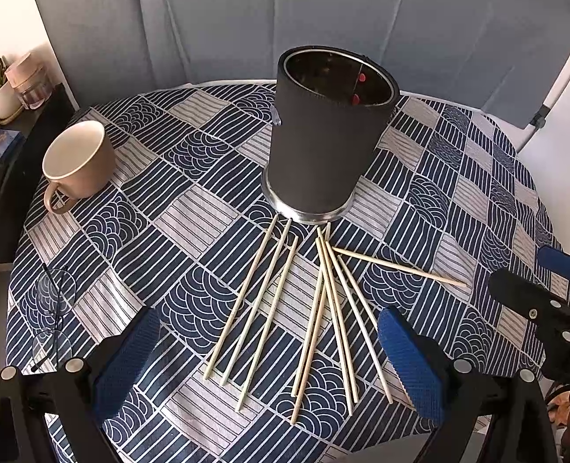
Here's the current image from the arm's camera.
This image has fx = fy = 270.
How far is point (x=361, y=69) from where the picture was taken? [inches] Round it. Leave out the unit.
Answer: 9
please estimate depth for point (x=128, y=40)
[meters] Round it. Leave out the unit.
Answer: 0.29
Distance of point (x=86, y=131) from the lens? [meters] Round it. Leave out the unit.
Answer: 0.26
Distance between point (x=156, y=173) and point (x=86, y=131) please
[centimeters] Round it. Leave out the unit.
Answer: 12
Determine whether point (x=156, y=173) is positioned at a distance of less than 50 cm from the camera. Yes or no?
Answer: Yes.
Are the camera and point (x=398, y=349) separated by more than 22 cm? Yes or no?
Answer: No.
